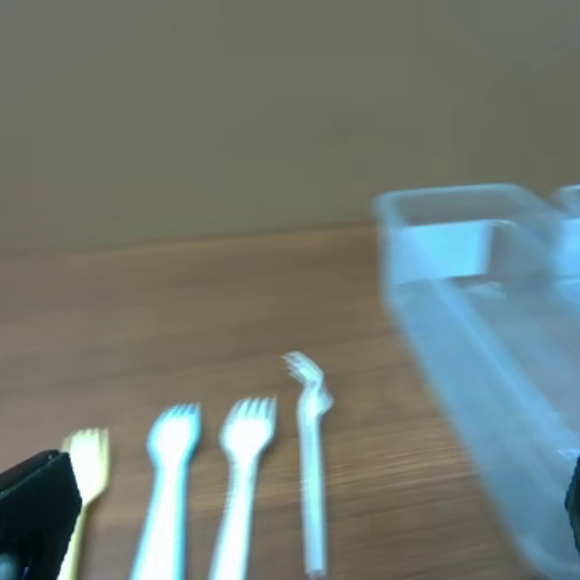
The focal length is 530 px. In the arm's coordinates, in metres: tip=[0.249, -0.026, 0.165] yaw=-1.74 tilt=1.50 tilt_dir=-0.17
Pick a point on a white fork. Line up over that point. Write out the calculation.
White fork: at (248, 429)
Spot straight below the gripper: below the image
Gap right in the image ≈ -0.053 m
Gap up in the image ≈ 0.188 m
Image right, in the arm's axes = (cos(yaw), sin(yaw)) = (cos(-1.74), sin(-1.74)) = (-0.168, -0.986)
Image up, in the arm's axes = (-sin(yaw), cos(yaw)) = (0.986, -0.168)
Move = gap right * image right + gap up * image up = -0.053 * (-0.168, -0.986) + 0.188 * (0.986, -0.168) = (0.194, 0.021) m
Goal = tip + move = (0.249, -0.026) + (0.194, 0.021) = (0.443, -0.005) m
Distance to move = sqrt(0.194^2 + 0.021^2) = 0.195 m
Lined up before the move (within 0.02 m)? 0.195 >= 0.02, so no
